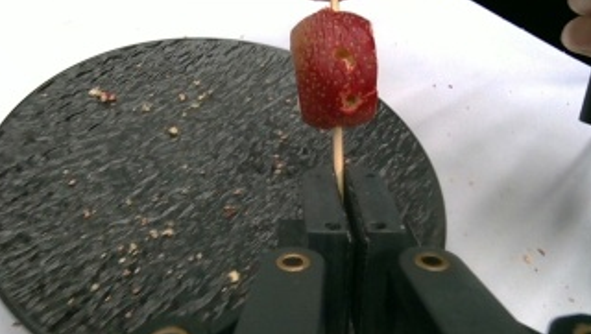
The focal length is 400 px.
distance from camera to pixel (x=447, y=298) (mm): 61
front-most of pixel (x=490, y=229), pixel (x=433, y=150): pixel (x=490, y=229)
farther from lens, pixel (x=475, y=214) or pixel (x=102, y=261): pixel (x=475, y=214)
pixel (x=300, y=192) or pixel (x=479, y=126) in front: pixel (x=300, y=192)
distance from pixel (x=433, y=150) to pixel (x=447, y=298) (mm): 216
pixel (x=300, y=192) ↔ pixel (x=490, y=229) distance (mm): 113
